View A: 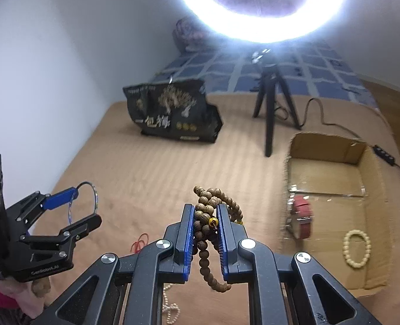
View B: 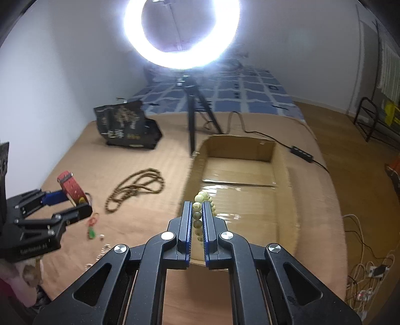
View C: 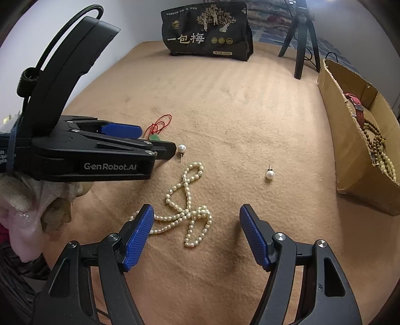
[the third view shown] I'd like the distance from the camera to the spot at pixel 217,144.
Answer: 6.5 in.
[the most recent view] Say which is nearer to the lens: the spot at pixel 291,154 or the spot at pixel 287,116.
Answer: The spot at pixel 291,154.
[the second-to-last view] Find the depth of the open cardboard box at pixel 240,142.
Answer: 13.1 in.
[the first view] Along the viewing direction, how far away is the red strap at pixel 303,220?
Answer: 7.6 in.
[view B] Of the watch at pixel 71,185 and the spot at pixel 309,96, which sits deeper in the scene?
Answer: The spot at pixel 309,96.
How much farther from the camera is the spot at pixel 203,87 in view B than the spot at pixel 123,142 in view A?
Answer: 12.4 in.
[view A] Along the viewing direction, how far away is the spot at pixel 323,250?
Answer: 7.8 in.
